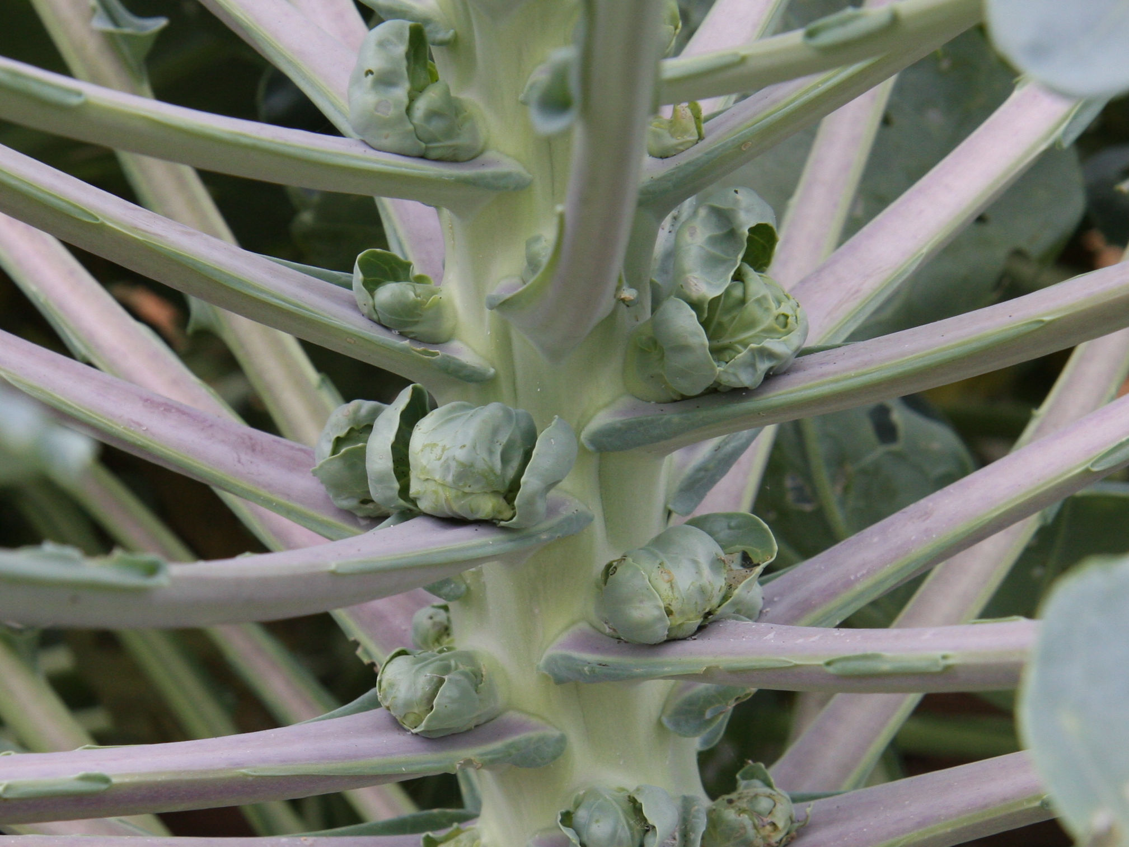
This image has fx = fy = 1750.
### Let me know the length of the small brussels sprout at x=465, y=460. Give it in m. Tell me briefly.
around 0.044 m

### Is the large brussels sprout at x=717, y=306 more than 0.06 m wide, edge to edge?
No

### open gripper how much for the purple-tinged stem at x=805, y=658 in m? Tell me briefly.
Roughly 0.013 m.

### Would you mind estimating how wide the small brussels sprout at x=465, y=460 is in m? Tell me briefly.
Just about 0.025 m.

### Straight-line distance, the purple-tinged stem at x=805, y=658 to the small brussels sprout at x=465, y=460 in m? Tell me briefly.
I'd say 0.083 m.

